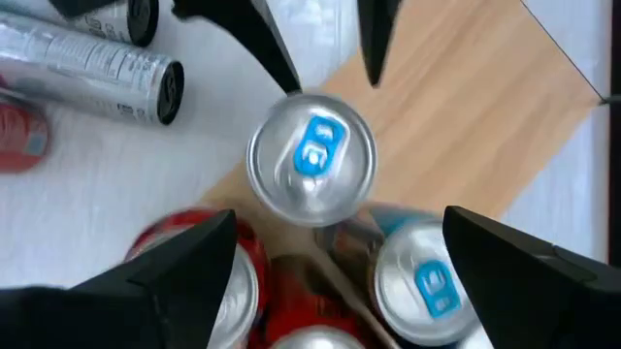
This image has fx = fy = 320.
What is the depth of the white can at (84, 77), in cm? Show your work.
Real size ≈ 5.2 cm
Opposite edges: (77, 106), (95, 38)
Size in the image = √((95 − 77)² + (106 − 38)²) = 70 px
Depth = focal length × real size ÷ size in the image = 320 × 5.2 ÷ 70 = 23.8 cm
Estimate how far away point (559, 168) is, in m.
0.35
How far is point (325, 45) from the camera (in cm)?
30.5
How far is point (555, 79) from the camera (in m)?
0.29
